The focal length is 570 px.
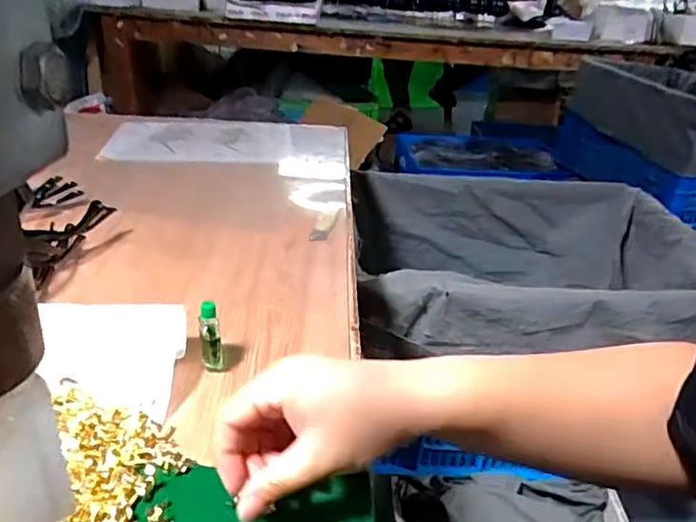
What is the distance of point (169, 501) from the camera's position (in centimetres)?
33.3

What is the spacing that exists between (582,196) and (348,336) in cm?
92.7

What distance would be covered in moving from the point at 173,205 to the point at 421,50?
2.355 metres

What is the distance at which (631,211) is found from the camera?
4.019 ft

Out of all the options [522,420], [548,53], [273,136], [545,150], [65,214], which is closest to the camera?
[522,420]

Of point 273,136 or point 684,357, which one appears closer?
point 684,357

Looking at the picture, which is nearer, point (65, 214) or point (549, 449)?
point (549, 449)

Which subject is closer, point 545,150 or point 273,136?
point 273,136

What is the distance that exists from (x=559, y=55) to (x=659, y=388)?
8.730 ft

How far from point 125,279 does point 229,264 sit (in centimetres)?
10.1

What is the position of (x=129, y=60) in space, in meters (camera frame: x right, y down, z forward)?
(-0.939, -0.860, 2.466)

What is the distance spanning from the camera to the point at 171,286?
55.5cm

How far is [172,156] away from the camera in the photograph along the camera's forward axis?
2.933ft

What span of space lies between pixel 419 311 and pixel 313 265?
0.265 metres

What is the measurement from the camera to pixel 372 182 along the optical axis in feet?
3.953

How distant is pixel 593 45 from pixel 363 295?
2.315 metres

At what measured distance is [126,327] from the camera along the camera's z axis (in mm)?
430

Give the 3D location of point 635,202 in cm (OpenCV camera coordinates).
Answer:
(59.1, -12.0, 118.0)

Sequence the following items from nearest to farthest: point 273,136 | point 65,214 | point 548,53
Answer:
point 65,214, point 273,136, point 548,53

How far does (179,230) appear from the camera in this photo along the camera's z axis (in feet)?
2.109

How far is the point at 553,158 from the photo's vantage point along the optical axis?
2305 mm

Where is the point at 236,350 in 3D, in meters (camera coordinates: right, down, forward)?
(-0.091, 0.073, 0.470)

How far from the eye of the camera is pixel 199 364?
448 millimetres
